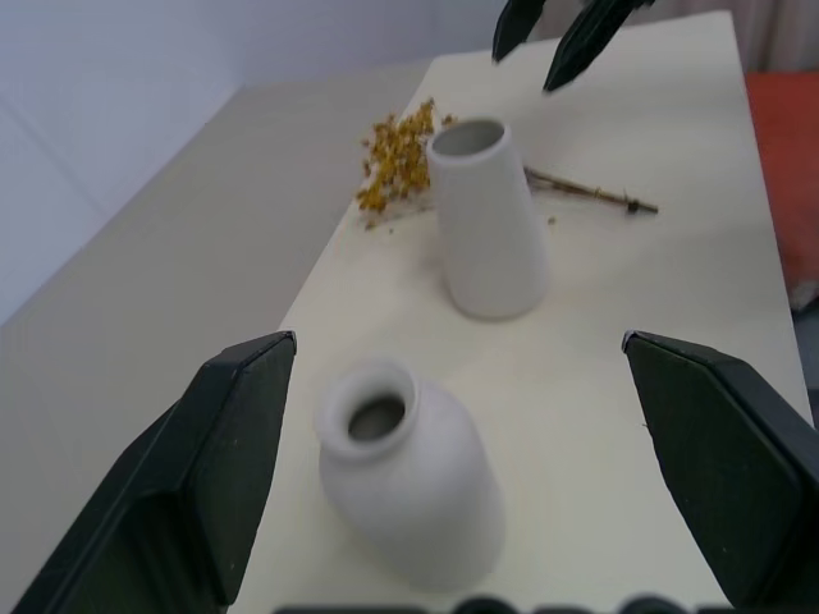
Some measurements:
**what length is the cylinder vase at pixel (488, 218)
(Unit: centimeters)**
It measures roughly 14.4 cm.

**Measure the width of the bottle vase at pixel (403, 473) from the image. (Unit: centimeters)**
I'd say 6.8 cm.

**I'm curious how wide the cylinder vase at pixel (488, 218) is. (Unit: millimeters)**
65 mm wide.

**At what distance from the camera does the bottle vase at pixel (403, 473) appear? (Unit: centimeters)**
19.6 cm or so.

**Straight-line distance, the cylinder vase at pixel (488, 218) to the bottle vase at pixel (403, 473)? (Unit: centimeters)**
I'd say 18.8 cm.

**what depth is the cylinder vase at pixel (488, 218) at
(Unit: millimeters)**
Looks like 327 mm.

